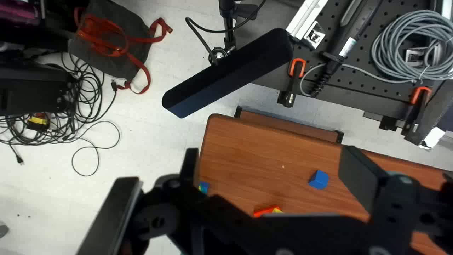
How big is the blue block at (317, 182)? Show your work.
Actual size: about 4.1 cm
Edge pixels: (315, 188), (323, 172)
Apparent size = sqrt((323 - 315)^2 + (188 - 172)^2) = 18 px
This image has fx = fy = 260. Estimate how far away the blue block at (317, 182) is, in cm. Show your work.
Distance from the camera = focal length * actual size / apparent size = 260 * 4.1 / 18 = 59.2 cm
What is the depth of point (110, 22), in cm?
109.1
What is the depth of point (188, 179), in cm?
12.1
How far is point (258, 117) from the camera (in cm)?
126.0
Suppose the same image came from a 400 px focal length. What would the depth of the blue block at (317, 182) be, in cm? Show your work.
Distance from the camera = focal length * actual size / apparent size = 400 * 4.1 / 18 = 91.1 cm
